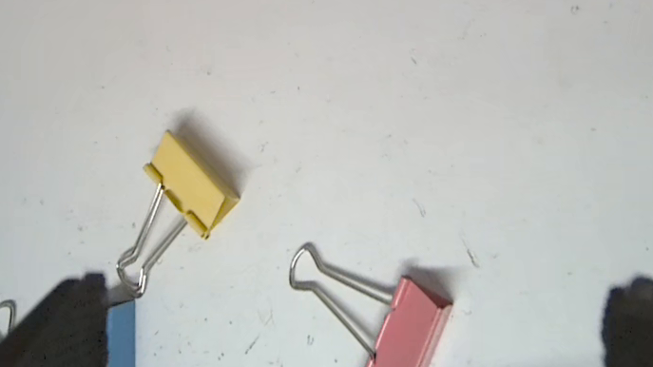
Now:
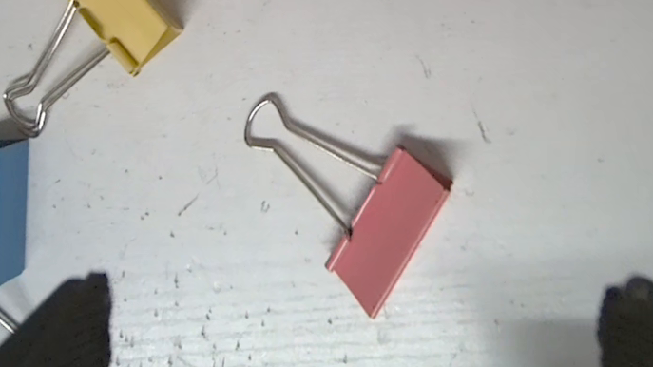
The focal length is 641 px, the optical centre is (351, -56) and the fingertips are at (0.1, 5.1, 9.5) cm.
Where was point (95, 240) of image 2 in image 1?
out of view
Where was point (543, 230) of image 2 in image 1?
[531, 340]
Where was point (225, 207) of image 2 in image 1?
[280, 343]
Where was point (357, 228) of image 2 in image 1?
[380, 351]
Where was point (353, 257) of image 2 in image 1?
out of view
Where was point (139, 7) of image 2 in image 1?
[206, 184]
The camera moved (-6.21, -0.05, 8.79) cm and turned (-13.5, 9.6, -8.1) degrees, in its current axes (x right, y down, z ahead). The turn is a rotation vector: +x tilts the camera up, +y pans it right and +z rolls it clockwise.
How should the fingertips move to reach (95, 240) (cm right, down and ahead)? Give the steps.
In image 1: out of view, so can't triangulate
Depth ~ 26.2 cm
Right of the camera ~ -10.5 cm
Down from the camera ~ 11.3 cm
Offset = (right, down, depth) - fingertips = (-10.5, 11.3, 26.2) - (0.1, 5.1, 9.5) = (-10.6, 6.2, 16.7) cm
Is that point where the fingertips would close? no
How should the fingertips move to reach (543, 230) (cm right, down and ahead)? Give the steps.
In image 1: (531, 340)
Lens distortion: small
Corrected for the turn = (531, 340) rotated by (13.5, -9.6, 8.1) degrees = (367, 159)
Shift in x = 367 - 543 = -176 px
Pixels from centre = 367 - 351 = 16 px
Depth = (focal length * move right - pixels from centre * move ahead) / shift = (641 * (-6.21) - 16 * 8.79) / (-176) = (-3980.61 - 140.64) / (-176) = -4121.25 / (-176) = 23.4 cm
Right of the camera ~ 7.0 cm
Down from the camera ~ 9.7 cm
Offset = (right, down, depth) - fingertips = (7.0, 9.7, 23.4) - (0.1, 5.1, 9.5) = (6.9, 4.6, 13.9) cm
Is that point where the fingertips would close? no
